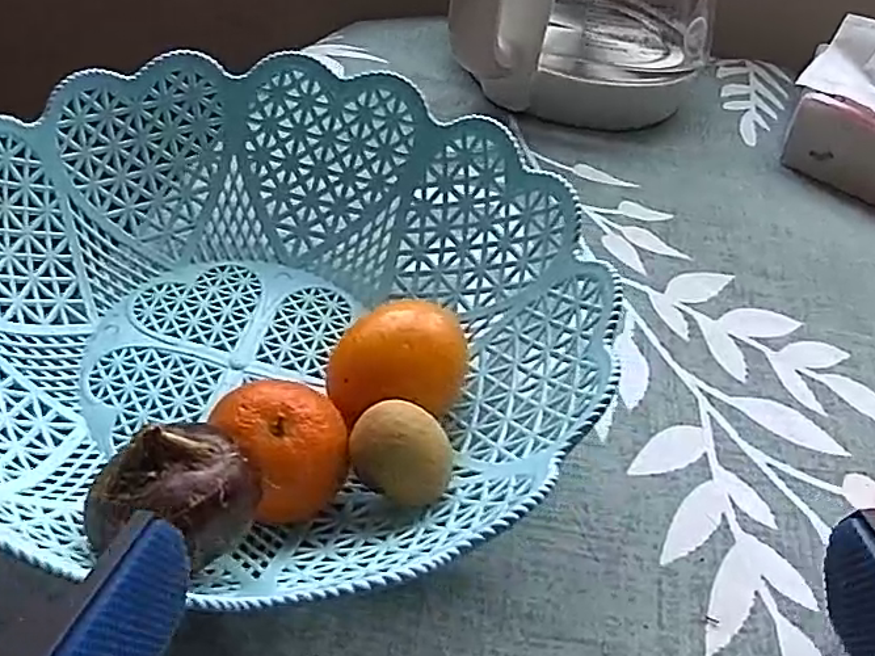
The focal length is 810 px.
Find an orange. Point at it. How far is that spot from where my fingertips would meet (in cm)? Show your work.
Where the fingertips would meet: at (498, 506), depth: about 13.1 cm
Orange: at (285, 428), depth: about 19.6 cm
Ahead = object depth - fingertip depth = 19.6 - 13.1 = 6.5 cm
Right of the fingertips: about -5.4 cm
Down from the fingertips: about -0.2 cm
Distance = sqrt(ahead^2 + right^2 + down^2) = sqrt(6.5^2 + (-5.4)^2 + (-0.2)^2) = 8.5 cm
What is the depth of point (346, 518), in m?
0.212
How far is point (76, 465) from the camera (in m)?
0.204
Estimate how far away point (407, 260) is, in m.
0.290
